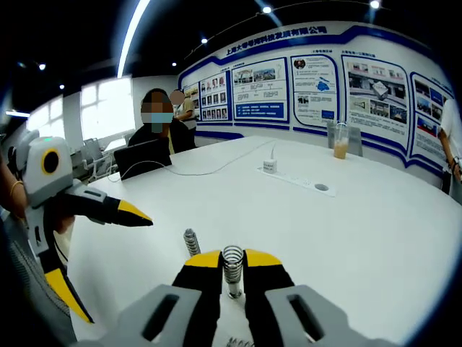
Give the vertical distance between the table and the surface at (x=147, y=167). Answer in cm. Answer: 1.5
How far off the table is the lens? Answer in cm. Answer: 18.1
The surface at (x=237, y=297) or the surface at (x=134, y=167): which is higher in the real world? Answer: surface at (x=134, y=167)
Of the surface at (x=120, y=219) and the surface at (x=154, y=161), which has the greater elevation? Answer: surface at (x=120, y=219)
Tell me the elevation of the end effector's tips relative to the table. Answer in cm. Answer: 7.3
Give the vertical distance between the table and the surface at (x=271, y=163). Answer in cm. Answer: 3.5
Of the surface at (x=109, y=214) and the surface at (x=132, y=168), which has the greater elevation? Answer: surface at (x=109, y=214)
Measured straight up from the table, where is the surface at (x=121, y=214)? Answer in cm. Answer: 9.1
